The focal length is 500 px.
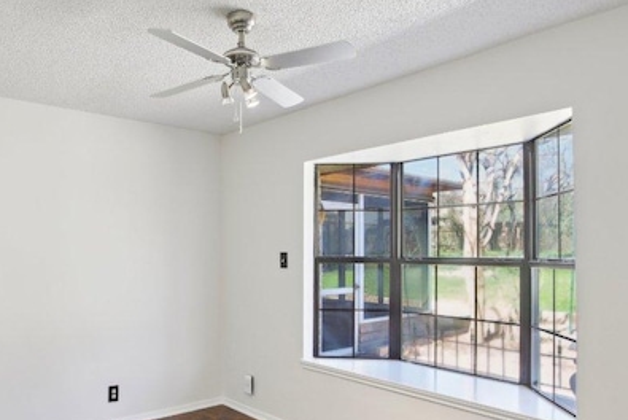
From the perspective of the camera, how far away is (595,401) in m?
2.32

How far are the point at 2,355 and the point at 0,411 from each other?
1.25ft

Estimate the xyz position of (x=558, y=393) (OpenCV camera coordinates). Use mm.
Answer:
(1277, 985, 2792)

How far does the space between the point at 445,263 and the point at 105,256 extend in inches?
97.4

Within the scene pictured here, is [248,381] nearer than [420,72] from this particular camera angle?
No

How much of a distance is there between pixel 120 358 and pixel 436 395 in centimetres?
235

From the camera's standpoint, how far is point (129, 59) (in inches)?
106

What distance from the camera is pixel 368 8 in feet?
7.57

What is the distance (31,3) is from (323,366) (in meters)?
2.74

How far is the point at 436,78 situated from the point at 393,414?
6.51 ft

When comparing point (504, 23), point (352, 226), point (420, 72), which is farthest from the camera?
point (352, 226)

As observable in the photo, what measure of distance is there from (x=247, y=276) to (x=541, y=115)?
7.91ft

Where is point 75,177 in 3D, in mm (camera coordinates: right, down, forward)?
(-1778, -247, 3527)

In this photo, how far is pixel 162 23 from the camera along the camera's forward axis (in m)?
2.29

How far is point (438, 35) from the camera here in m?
2.63

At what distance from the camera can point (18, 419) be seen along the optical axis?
121 inches

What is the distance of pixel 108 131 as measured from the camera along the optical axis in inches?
147

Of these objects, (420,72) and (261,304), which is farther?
(261,304)

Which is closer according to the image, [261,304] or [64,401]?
[64,401]

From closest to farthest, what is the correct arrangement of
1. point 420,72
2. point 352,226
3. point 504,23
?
point 504,23 → point 420,72 → point 352,226

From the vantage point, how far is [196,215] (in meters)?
4.25

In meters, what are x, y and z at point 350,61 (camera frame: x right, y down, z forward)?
(0.18, -0.80, 2.87)

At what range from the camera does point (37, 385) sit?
319cm
